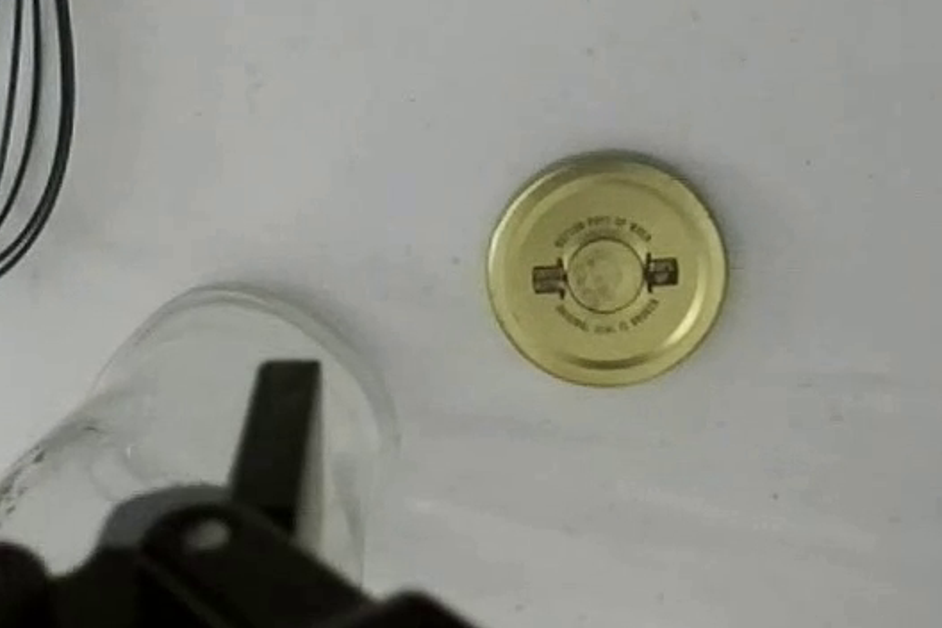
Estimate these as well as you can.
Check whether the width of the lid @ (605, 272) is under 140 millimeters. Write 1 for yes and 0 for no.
1
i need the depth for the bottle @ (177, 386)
36.1 centimeters
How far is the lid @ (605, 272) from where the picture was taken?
36.6 centimeters
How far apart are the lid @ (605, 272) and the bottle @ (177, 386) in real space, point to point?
12.3 centimeters
